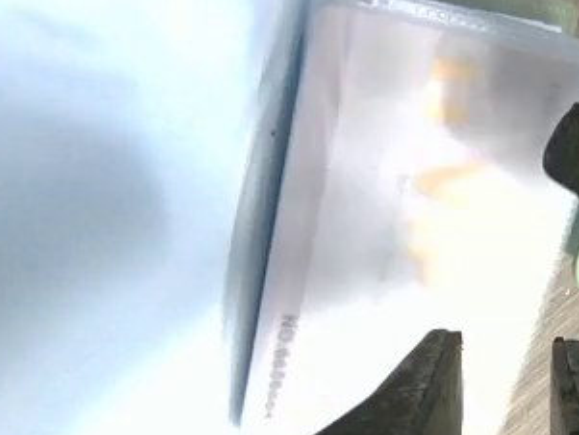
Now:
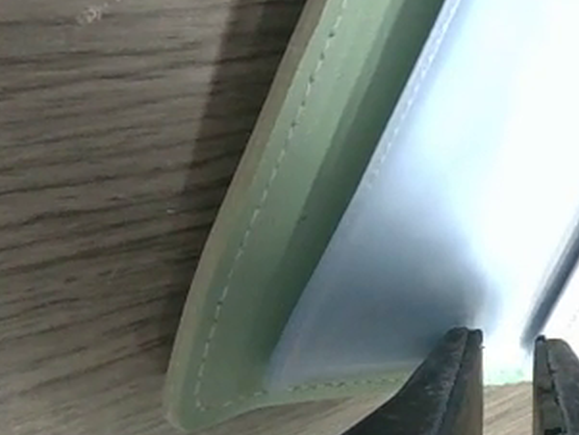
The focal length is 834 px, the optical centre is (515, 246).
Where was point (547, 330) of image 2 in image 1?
[234, 410]
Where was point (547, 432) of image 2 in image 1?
on the gripper
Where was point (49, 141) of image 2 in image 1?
out of view
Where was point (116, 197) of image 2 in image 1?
out of view
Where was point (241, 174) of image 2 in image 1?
out of view
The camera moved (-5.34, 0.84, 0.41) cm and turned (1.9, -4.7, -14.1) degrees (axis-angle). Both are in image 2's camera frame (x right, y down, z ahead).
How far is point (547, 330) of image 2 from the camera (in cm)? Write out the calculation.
Match in image 1: (234, 410)
Lens distortion: small
With the camera's turn undone = (234, 410) rotated by (-1.9, 4.7, 14.1) degrees = (272, 370)
Disparity in x = 272 - 547 = -275 px
Pixels from centre = 272 - 515 = -243 px
Depth = (focal length * move right - pixels from centre * move ahead) / disparity = (834 * (-5.34) - (-243) * 0.41) / (-275) = (-4453.56 - (-99.63)) / (-275) = -4353.93 / (-275) = 15.8 cm
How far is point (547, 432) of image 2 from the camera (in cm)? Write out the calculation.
Match in image 1: it moves with the camera, so can't triangulate
Estimated depth ~ 9.5 cm
